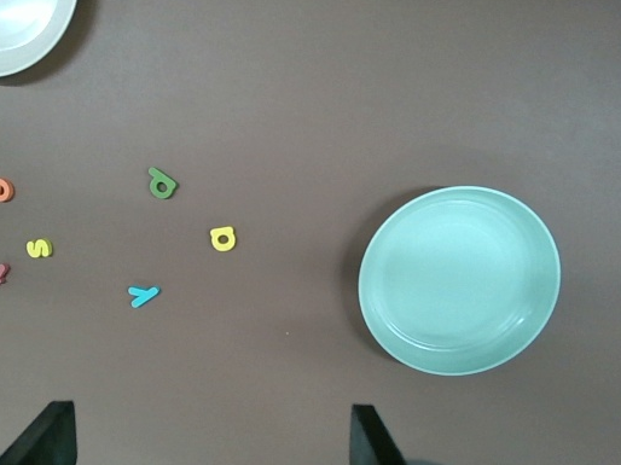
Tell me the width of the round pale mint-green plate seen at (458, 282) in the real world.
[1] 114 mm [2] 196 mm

[2] 196 mm

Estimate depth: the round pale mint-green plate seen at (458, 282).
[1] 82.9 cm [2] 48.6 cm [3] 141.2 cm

[2] 48.6 cm

